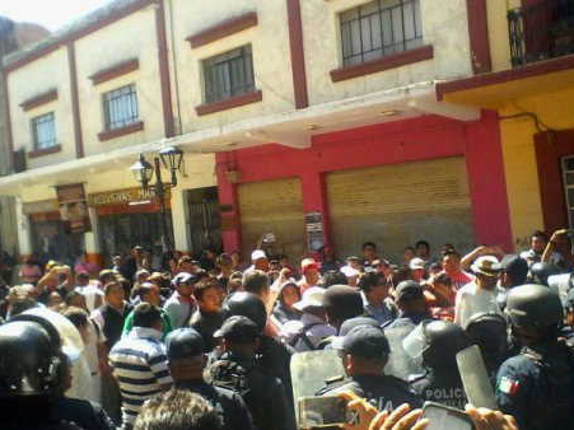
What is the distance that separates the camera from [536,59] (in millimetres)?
9226

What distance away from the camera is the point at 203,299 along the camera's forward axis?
553cm

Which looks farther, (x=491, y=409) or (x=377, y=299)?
(x=377, y=299)

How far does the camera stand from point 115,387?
5.17m

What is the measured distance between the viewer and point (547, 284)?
5694 mm

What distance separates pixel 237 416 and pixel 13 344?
1253mm

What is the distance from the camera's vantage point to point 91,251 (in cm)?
1774

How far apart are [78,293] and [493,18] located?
6893 millimetres

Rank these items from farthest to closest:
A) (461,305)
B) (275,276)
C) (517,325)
(275,276)
(461,305)
(517,325)

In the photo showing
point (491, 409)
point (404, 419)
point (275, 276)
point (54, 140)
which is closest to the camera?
point (404, 419)

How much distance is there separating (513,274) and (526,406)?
2.48 m

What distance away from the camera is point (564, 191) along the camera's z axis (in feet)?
31.8

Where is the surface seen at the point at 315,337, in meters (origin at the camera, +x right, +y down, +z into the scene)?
(0.19, 0.84, 4.76)

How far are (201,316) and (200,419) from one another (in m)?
3.41

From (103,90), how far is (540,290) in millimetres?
14749

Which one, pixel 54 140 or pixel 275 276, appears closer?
pixel 275 276

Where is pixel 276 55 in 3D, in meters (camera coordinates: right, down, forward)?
(-0.19, -2.90, 12.61)

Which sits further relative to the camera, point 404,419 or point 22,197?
point 22,197

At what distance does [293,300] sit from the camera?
6.36 m

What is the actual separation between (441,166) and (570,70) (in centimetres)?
311

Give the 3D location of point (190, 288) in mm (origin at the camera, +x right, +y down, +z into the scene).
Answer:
(-907, 686, 6500)

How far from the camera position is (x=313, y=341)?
4722mm

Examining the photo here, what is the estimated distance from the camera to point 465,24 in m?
10.1
